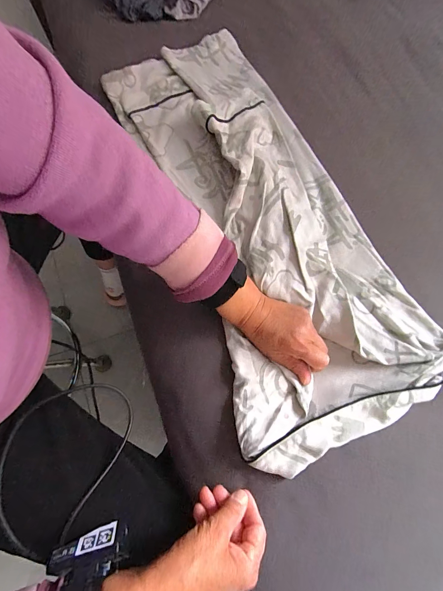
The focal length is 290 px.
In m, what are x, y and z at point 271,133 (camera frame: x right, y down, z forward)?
(0.081, -0.259, 0.500)

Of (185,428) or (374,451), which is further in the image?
(185,428)

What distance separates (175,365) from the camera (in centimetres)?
41.4

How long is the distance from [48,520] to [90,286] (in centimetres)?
65.6

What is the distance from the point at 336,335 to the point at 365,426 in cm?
11.4

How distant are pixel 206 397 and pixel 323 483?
0.550ft

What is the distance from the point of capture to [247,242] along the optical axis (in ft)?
1.377

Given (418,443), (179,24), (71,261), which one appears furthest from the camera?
(71,261)

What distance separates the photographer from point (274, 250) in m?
0.400

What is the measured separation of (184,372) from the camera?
0.403m

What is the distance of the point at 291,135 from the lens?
49.6 cm

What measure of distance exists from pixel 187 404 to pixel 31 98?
33.1 cm

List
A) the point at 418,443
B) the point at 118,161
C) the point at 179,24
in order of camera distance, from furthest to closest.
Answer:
the point at 179,24 → the point at 418,443 → the point at 118,161

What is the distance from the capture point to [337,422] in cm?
32.4

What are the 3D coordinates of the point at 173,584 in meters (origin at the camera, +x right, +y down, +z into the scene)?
(-0.039, 0.235, 0.216)

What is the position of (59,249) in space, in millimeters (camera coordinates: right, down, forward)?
(-434, -118, 807)

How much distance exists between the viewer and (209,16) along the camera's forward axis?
599 mm

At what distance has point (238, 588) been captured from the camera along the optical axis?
0.235m

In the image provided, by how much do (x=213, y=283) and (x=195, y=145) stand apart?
283 millimetres

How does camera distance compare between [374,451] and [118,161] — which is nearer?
[118,161]

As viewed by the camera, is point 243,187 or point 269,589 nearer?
point 269,589

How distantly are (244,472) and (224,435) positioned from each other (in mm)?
47

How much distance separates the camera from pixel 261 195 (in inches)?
16.84
